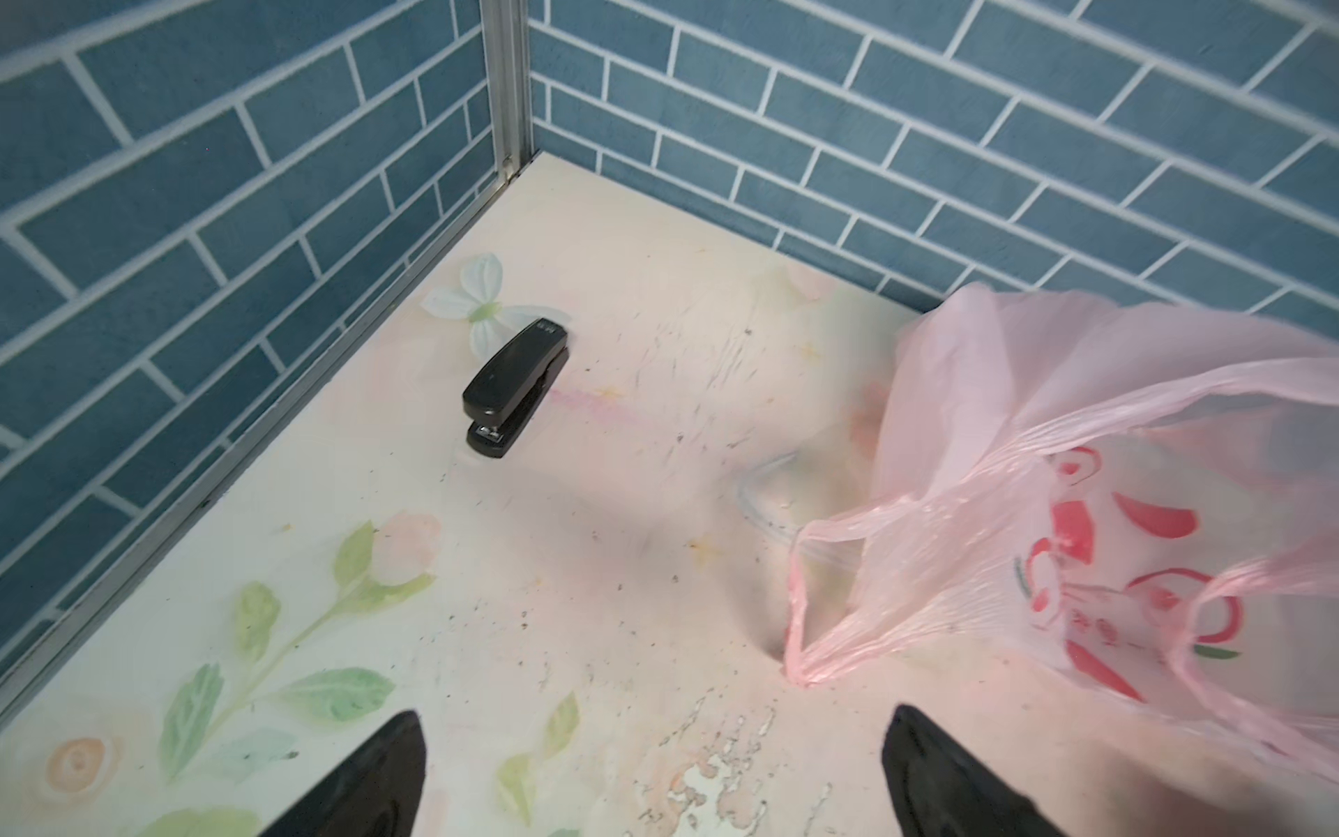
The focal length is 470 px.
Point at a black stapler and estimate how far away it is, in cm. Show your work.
Pixel: (504, 393)
Endpoints: (470, 445), (552, 322)
Size in pixels = √((552 − 470)² + (445 − 322)²) = 148 px
Physical size ≈ 10.4 cm
Distance = focal length × physical size / size in pixels = 470 × 10.4 / 148 = 33.0 cm
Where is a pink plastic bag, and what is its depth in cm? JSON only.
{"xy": [1025, 440], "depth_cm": 24.8}
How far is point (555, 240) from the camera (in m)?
0.454
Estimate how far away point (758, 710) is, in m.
0.288
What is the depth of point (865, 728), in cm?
29.4
